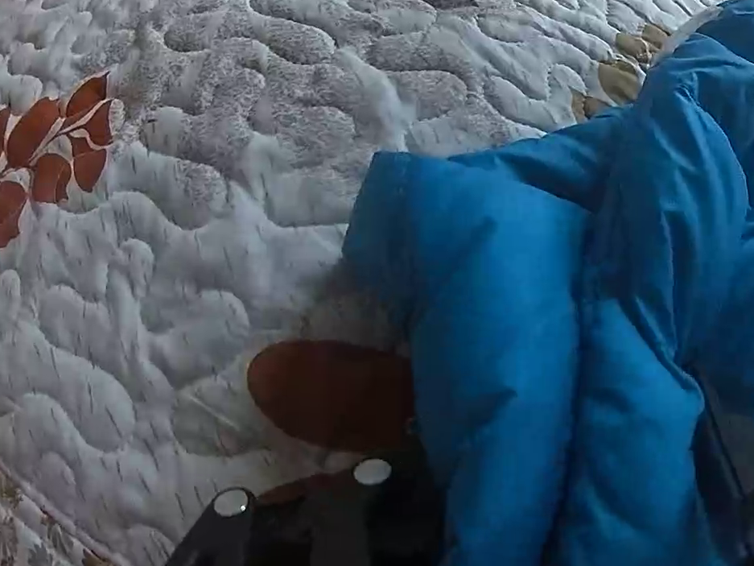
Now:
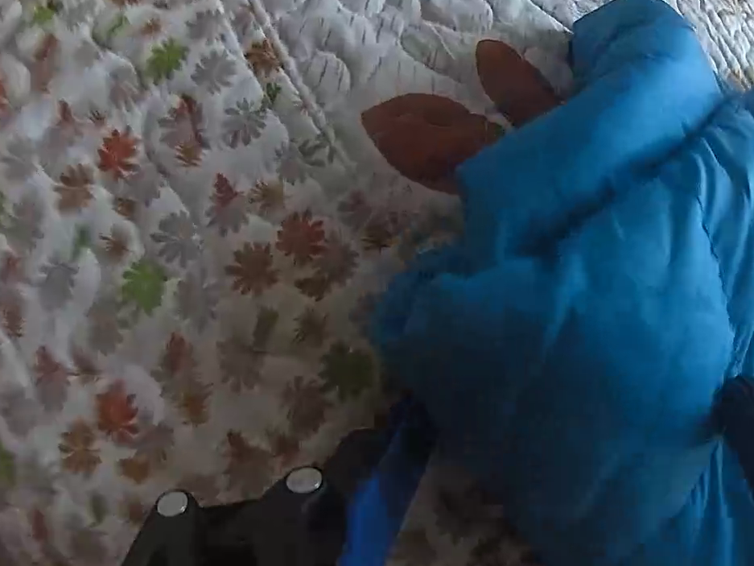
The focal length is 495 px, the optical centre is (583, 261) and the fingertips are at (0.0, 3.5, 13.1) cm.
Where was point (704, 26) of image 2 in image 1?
[532, 28]
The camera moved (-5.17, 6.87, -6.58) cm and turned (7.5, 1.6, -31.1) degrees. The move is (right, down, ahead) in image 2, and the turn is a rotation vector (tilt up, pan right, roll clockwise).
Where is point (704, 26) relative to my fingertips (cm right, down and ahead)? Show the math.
In image 1: (532, 28)
Lens distortion: too large to triangulate
Depth by eye ≈ 26.2 cm
Right of the camera ≈ 7.1 cm
Down from the camera ≈ -13.8 cm
From the fingertips = (right, down, depth) − fingertips = (7.1, -13.8, 26.2) − (0.0, 3.5, 13.1) = (7.1, -17.3, 13.1) cm
If I closed now, would that point be between the fingertips? no
